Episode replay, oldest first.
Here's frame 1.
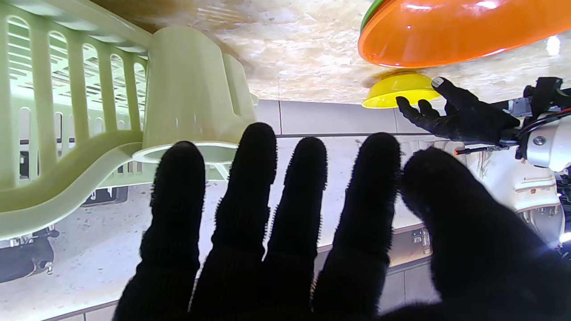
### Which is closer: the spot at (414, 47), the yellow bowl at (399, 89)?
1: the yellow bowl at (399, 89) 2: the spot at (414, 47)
2

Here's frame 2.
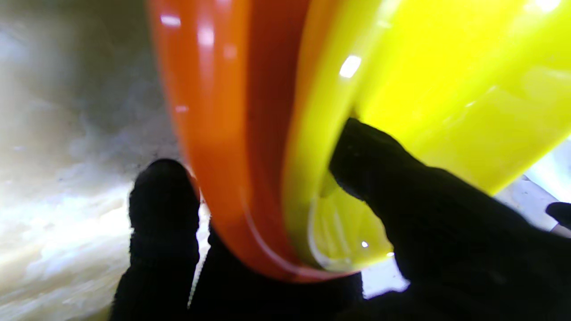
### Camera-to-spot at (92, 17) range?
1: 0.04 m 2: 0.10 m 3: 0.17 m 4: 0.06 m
4

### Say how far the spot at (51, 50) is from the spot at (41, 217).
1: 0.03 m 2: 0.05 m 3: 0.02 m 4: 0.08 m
4

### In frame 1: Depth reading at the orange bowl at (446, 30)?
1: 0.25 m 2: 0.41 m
1

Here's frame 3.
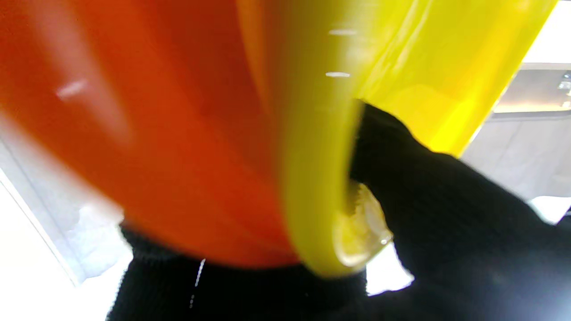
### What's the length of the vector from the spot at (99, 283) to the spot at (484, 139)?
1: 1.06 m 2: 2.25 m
1

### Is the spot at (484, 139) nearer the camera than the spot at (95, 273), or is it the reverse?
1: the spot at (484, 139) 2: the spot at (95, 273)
2

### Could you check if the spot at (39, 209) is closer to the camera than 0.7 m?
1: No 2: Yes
2

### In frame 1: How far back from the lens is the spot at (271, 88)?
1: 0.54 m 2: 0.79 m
1

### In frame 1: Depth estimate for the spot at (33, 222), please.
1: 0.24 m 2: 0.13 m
2

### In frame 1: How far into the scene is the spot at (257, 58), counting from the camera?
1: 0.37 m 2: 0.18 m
1

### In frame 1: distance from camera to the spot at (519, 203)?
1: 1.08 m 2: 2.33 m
2

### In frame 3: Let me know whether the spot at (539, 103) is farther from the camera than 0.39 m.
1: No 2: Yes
2

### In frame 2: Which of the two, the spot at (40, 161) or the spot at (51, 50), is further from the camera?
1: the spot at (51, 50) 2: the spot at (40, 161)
2

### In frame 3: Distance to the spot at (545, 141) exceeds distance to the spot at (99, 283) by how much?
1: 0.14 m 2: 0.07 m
1

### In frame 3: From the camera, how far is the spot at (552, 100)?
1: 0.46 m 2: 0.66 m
2

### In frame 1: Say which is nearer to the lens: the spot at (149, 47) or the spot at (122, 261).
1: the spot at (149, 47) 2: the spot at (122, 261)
1

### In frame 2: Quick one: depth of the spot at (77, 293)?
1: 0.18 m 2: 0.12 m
1

